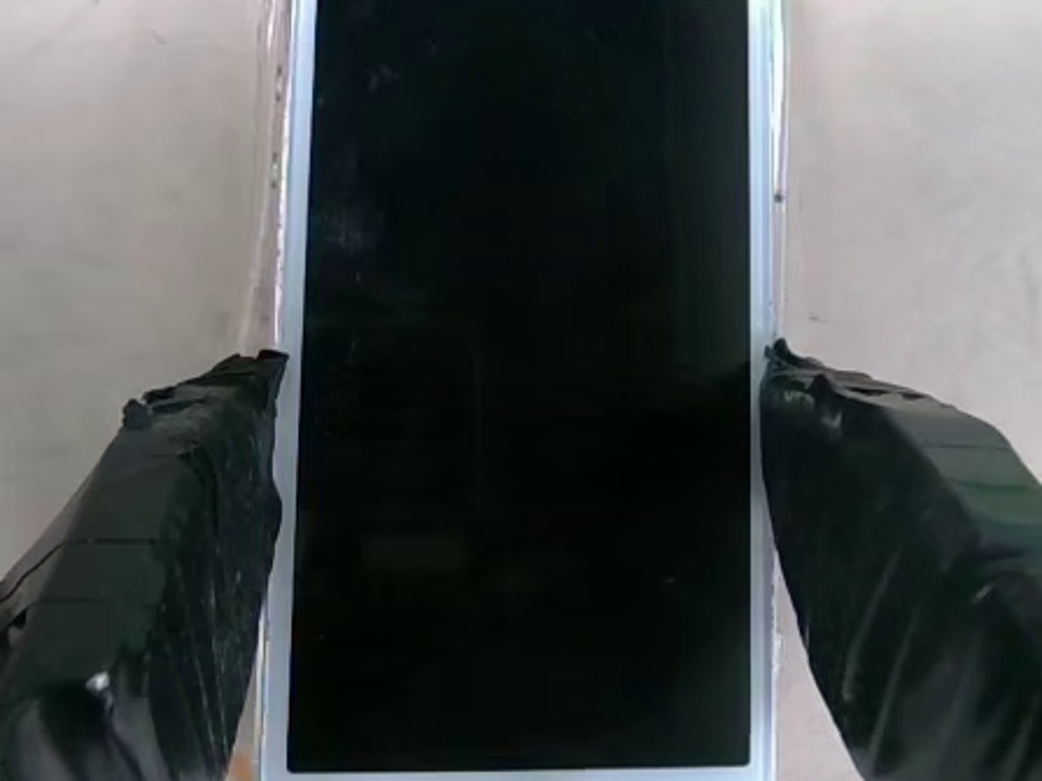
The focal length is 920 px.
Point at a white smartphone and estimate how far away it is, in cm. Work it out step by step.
Position in the image: (516, 348)
Edges: (274, 321), (773, 326)
Span in pixels = sqrt((773 - 274)^2 + (326 - 321)^2) = 499 px
Physical span ≈ 5.4 cm
Distance from the camera = focal length * physical span / span in pixels = 920 * 5.4 / 499 = 10.0 cm
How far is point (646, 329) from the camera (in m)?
0.099
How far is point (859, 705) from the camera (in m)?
0.075
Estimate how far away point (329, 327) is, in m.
0.096
